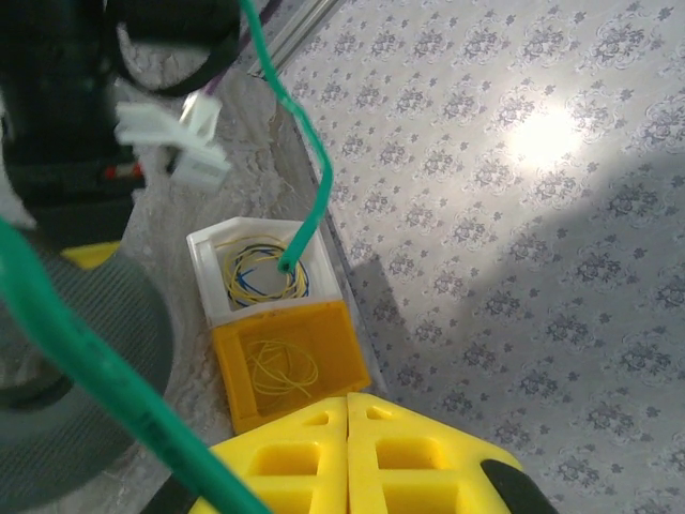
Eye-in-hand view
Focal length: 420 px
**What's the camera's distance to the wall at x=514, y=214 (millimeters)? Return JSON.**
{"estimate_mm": 575}

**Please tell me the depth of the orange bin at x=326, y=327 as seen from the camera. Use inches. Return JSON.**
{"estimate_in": 23.0}

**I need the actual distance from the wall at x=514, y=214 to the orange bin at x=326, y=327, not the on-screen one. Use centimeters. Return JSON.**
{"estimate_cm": 30.3}

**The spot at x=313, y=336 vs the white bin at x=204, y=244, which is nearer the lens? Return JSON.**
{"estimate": "white bin at x=204, y=244"}

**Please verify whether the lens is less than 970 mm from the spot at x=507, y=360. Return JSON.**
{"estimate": true}

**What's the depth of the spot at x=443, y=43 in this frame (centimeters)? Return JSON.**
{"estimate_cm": 62.9}

